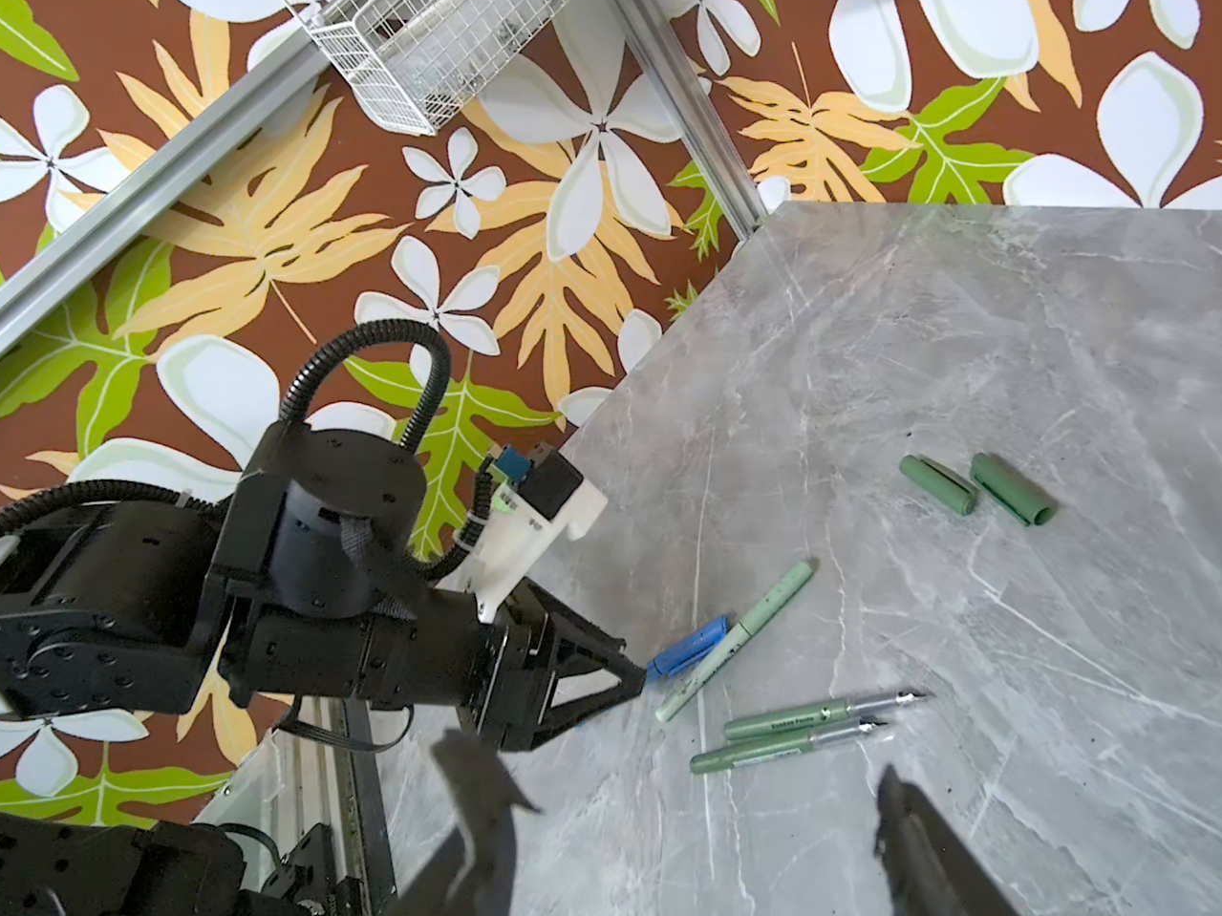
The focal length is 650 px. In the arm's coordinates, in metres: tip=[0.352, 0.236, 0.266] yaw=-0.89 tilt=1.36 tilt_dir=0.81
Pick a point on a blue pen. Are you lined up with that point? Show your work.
Blue pen: at (676, 658)
Spot straight below the gripper: below the image
Offset right in the image ≈ -0.157 m
Offset up in the image ≈ 0.213 m
Image right, in the arm's axes = (cos(yaw), sin(yaw)) = (cos(-0.89), sin(-0.89)) = (0.629, -0.777)
Image up, in the arm's axes = (-sin(yaw), cos(yaw)) = (0.777, 0.629)
Move = offset right · image right + offset up · image up = -0.157 · (0.629, -0.777) + 0.213 · (0.777, 0.629) = (0.067, 0.256) m
New position = tip + move = (0.352, 0.236) + (0.067, 0.256) = (0.419, 0.492) m
Length of the move = √(0.067² + 0.256²) = 0.265 m
Lined up (within 0.02 m)? 0.265 ≥ 0.02, so no
